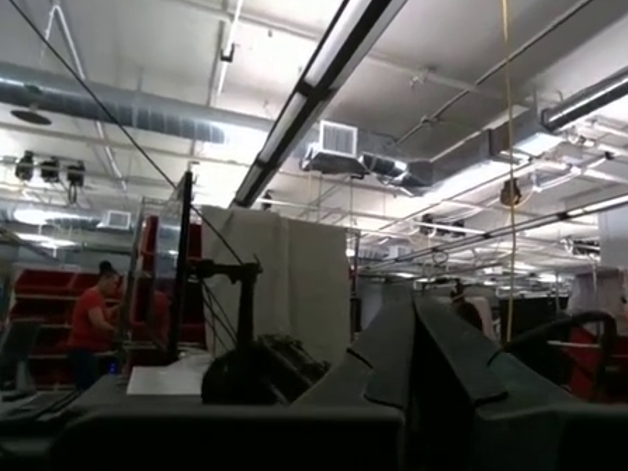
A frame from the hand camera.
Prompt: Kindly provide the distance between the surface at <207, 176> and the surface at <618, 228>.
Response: Approximately 4.256 m

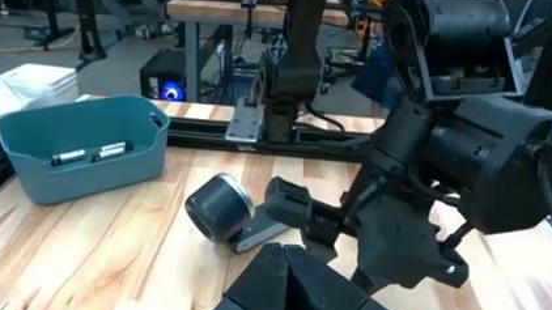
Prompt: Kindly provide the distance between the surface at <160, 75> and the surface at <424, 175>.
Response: Approximately 1.971 m

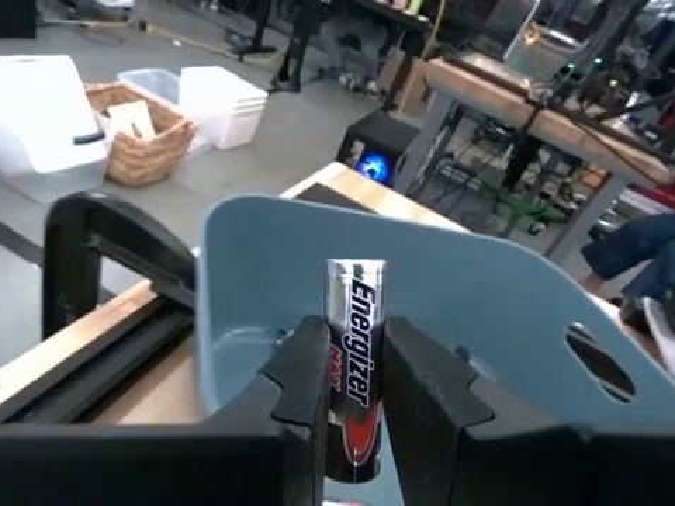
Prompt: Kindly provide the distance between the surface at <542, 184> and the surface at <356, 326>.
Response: Approximately 2.787 m

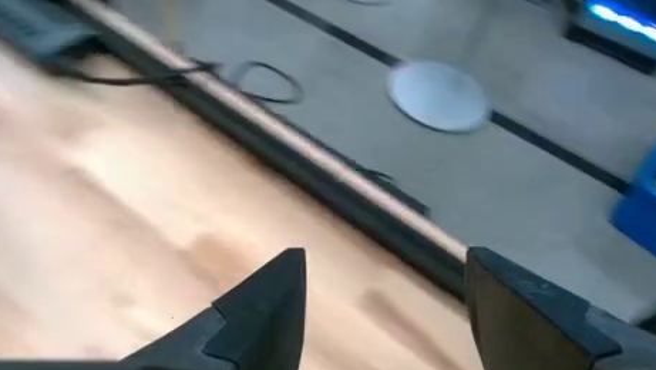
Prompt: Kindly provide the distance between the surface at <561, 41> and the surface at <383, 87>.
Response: Approximately 1.099 m

